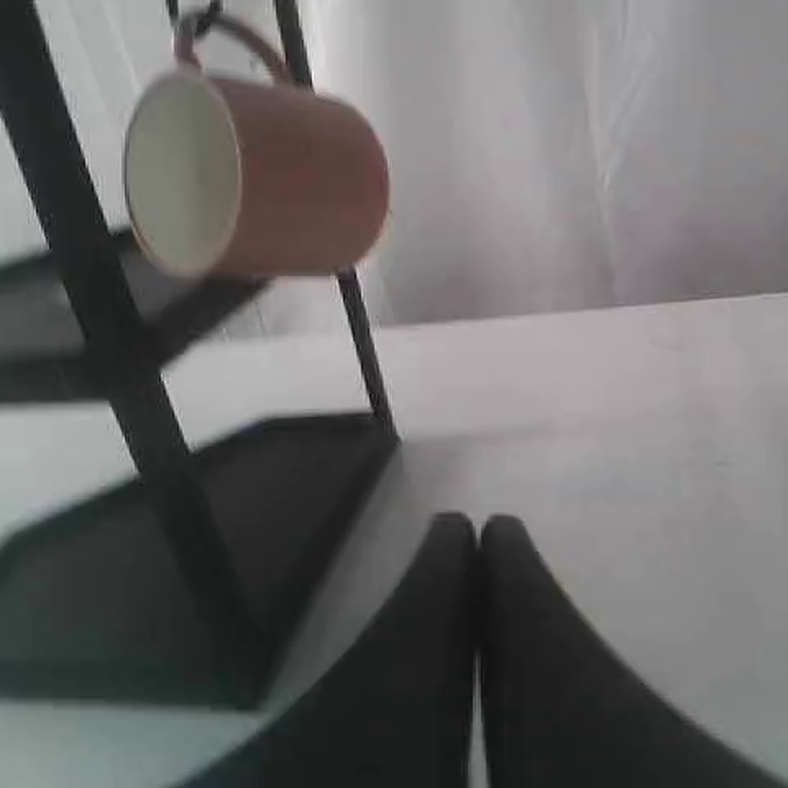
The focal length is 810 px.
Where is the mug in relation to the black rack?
The mug is hanging by its handle from the black rack.
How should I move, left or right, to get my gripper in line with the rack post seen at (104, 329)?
Left
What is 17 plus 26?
43
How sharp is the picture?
The picture is rather soft and blurry, especially on the nearer parts of the rack.
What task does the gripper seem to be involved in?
Hanging a mug on a rack or taking it off
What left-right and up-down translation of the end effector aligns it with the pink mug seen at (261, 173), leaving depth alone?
Left: 8.1 cm, up: 2.9 cm
